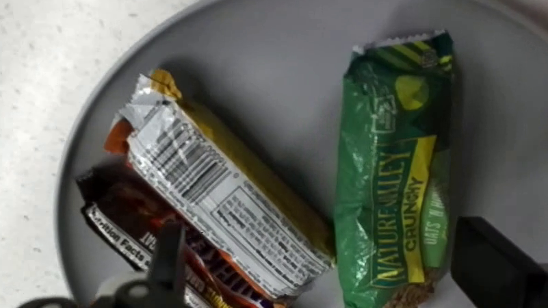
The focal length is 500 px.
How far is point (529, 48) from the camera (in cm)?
19.0
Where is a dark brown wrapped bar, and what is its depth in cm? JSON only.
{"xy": [126, 200], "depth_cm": 22.2}
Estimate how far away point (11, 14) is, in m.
0.221
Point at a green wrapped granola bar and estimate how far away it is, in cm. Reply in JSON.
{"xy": [389, 183], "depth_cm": 18.3}
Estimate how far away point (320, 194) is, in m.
0.230
